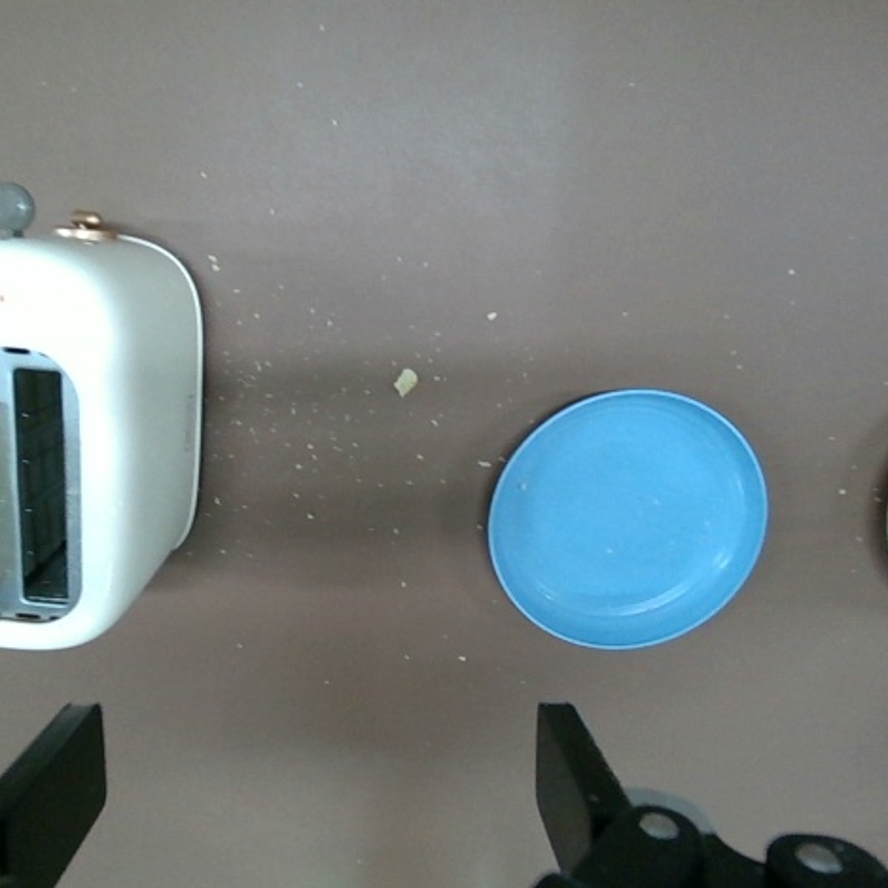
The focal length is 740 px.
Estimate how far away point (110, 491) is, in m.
0.379
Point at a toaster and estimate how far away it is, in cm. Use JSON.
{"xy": [74, 324], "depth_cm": 35.5}
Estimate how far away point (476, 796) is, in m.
0.613
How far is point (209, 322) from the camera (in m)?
0.513
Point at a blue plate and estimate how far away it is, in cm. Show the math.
Position in the image: (631, 504)
Opposite edges: (491, 519), (765, 519)
Span in pixels = 765 - 491 = 274 px
Actual span ~ 19.6 cm
Depth = focal length * actual span / span in pixels = 740 * 19.6 / 274 = 52.9 cm
